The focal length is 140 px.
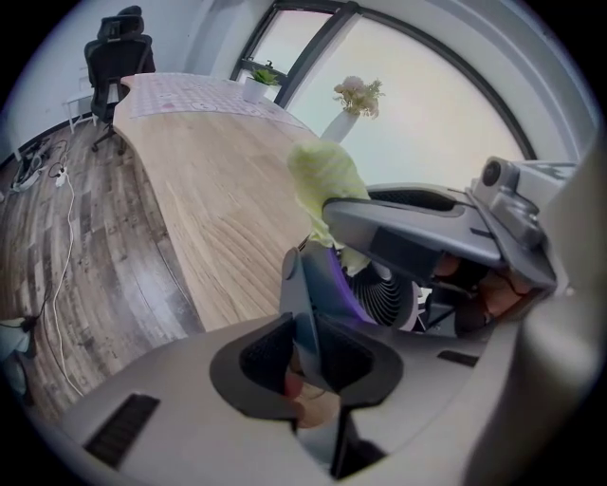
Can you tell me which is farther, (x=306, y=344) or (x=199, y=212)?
(x=199, y=212)

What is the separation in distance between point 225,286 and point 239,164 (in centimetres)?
21.1

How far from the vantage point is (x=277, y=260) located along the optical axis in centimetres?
17.8

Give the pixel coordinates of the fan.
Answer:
(321,280)

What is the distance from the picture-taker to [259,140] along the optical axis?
30.9 cm

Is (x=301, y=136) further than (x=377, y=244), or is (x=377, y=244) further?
(x=301, y=136)

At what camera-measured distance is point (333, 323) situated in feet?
0.292

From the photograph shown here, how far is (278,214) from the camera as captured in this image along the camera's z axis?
217 millimetres

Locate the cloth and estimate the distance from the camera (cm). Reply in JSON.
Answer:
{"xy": [327, 181], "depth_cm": 8.7}

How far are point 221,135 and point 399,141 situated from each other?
3.309 feet

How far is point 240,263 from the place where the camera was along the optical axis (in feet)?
0.495

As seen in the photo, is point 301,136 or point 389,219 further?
point 301,136

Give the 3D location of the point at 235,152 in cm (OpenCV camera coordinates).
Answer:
(-13.0, -17.9, 23.8)

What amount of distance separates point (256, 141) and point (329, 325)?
389 mm

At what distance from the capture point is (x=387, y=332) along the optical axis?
65 mm

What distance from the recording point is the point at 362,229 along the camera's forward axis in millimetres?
75

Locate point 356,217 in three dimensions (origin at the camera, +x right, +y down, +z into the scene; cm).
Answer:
(3.0, -1.4, 7.6)

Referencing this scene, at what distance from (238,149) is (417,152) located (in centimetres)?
102.2

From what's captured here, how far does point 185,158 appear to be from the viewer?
17.0cm
